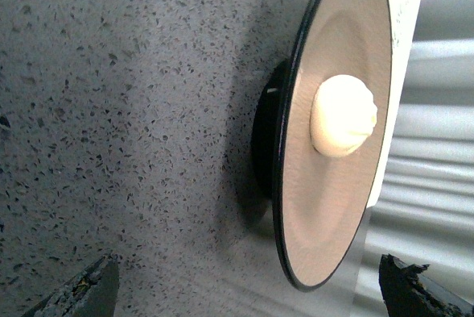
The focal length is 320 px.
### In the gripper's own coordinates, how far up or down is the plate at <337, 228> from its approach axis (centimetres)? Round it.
Move 10 cm down.

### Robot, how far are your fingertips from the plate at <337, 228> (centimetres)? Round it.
Approximately 21 cm.

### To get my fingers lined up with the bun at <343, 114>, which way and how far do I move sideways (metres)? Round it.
Estimate: 0.08 m to the right.

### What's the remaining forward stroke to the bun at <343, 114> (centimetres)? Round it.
14 cm along the approach axis.

